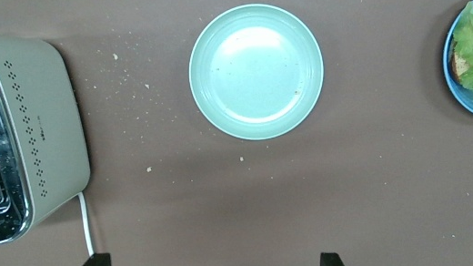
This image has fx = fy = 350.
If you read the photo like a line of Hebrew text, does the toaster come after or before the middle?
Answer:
after
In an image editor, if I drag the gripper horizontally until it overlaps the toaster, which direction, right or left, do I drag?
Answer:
left
